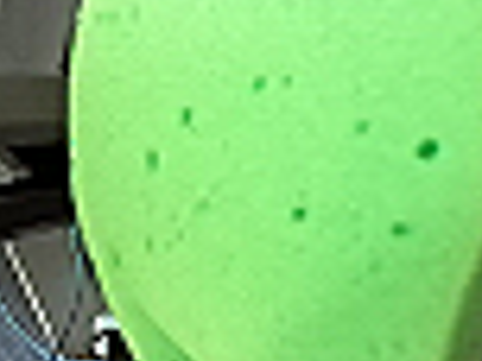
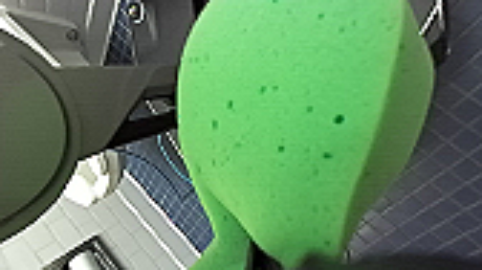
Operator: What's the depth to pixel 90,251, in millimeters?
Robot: It's about 1023 mm away.
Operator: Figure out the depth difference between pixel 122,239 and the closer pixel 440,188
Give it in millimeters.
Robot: Looks like 439 mm.
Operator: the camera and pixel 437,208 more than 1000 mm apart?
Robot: no
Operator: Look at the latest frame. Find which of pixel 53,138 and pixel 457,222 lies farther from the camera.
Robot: That's pixel 457,222.
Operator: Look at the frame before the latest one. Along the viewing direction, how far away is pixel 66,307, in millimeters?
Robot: It's about 550 mm away.
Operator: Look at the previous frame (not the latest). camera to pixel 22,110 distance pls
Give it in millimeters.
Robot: Approximately 212 mm.
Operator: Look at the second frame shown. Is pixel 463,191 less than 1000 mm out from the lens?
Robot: yes
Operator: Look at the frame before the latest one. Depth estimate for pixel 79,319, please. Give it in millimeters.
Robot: The camera is 545 mm from pixel 79,319.
